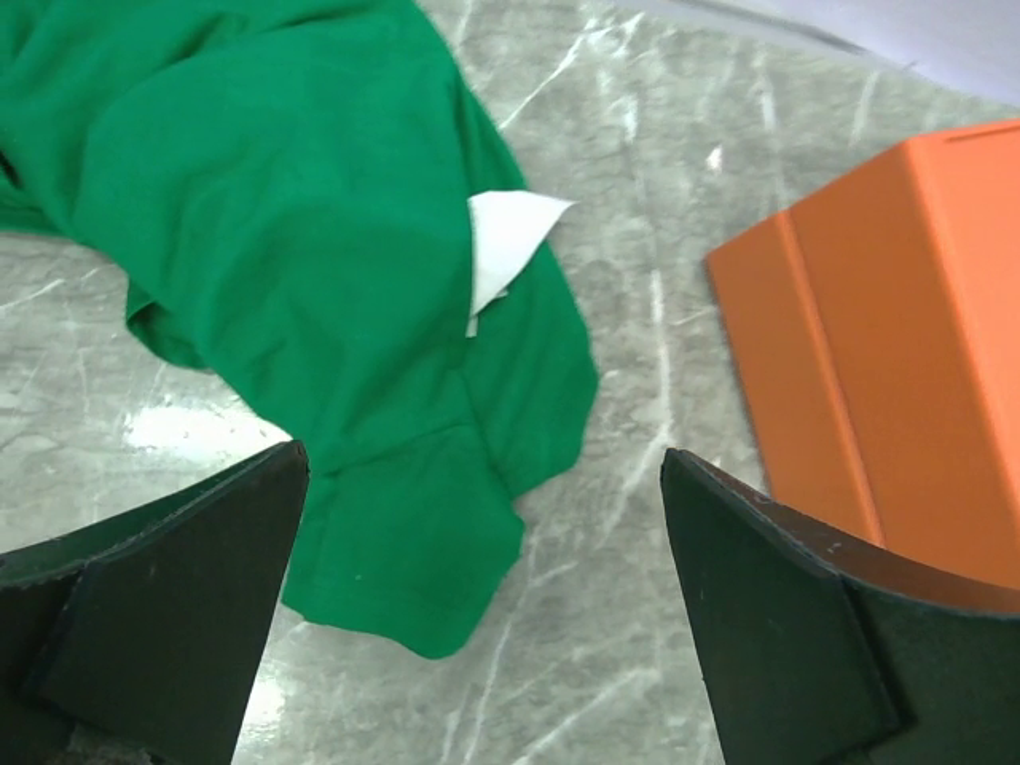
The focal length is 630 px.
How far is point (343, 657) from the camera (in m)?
0.299
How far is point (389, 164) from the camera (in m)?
0.277
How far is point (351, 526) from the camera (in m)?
0.274
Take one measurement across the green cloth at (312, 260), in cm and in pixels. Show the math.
Real size ≈ 20.0 cm
Endpoints: (177, 364), (492, 125)
Size in the image = √((492 - 177)² + (364 - 125)²) = 395 px
